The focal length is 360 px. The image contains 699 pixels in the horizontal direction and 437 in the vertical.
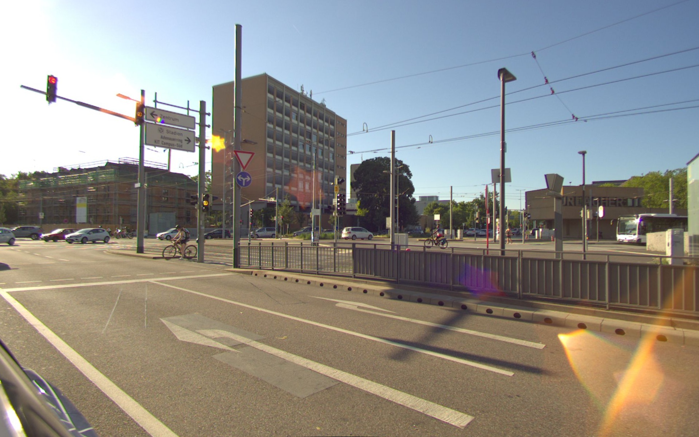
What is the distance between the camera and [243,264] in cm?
1576

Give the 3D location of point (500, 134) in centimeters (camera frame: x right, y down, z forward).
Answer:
(329, -169, 763)

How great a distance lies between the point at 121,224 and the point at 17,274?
5505 cm

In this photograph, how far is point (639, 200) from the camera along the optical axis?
5356 centimetres

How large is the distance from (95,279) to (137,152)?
1264 centimetres

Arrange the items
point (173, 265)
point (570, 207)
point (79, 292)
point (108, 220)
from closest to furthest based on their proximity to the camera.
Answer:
point (79, 292) → point (173, 265) → point (570, 207) → point (108, 220)

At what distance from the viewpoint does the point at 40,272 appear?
37.3 ft

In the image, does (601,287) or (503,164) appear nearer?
(601,287)

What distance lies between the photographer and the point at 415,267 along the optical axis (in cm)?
873

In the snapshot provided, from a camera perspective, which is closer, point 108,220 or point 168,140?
point 168,140

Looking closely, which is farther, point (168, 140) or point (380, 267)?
point (168, 140)

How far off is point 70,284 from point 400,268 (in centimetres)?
821

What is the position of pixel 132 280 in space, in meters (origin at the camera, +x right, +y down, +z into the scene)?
(-5.90, 1.71, 10.13)

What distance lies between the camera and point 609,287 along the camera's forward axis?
621 centimetres

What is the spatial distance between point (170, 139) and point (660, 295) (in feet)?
52.0

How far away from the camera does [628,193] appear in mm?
53311

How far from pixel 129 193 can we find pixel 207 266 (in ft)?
217

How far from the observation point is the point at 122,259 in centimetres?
1685

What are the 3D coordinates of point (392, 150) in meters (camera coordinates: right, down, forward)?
(2.91, -3.89, 21.82)

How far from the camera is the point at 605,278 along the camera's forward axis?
6.26 m

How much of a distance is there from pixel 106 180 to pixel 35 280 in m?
71.6

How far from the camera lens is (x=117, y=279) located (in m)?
10.1

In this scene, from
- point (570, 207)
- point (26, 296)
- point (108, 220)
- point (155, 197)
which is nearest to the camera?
point (26, 296)
